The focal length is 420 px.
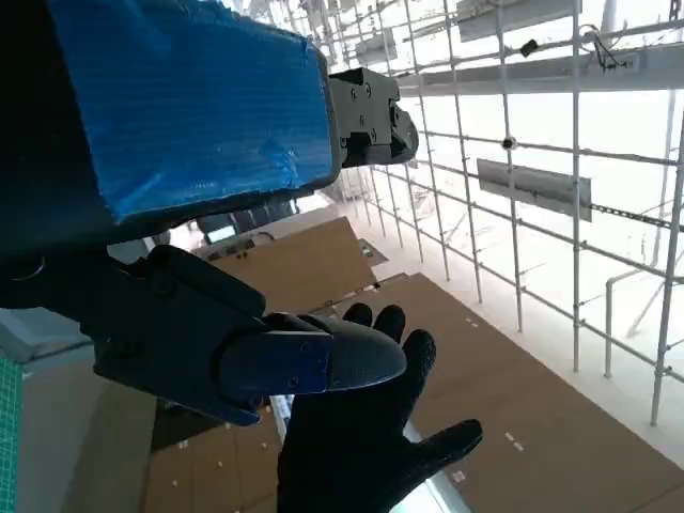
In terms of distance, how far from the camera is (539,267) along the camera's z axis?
334.5 centimetres

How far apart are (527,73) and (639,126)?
0.815 meters

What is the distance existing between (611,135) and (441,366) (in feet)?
5.683

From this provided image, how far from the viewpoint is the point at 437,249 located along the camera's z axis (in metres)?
4.577

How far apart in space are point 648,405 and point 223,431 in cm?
259.4

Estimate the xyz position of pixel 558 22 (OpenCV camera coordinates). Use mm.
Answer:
(1285, -1395, 2447)

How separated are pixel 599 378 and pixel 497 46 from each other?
92.73 inches

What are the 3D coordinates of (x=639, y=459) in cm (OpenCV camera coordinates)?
(142.5, 95.2, 197.8)

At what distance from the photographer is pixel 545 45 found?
8.347 ft

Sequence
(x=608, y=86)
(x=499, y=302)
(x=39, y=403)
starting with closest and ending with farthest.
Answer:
(x=39, y=403) → (x=608, y=86) → (x=499, y=302)

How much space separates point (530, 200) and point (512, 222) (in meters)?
0.302

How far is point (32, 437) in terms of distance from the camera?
1691 mm

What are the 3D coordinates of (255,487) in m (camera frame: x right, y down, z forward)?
(-0.474, 1.281, 2.331)

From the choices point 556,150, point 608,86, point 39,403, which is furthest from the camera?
point 556,150

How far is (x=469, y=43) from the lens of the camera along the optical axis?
125.06 inches

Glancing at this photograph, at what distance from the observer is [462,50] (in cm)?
329.7

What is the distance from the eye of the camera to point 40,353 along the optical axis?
1046mm

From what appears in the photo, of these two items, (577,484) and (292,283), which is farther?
(292,283)

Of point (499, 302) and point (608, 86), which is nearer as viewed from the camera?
point (608, 86)

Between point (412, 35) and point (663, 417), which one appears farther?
point (412, 35)

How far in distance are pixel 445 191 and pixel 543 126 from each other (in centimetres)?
146.8

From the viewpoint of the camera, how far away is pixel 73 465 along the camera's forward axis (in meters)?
1.885

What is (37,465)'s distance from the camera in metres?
1.667
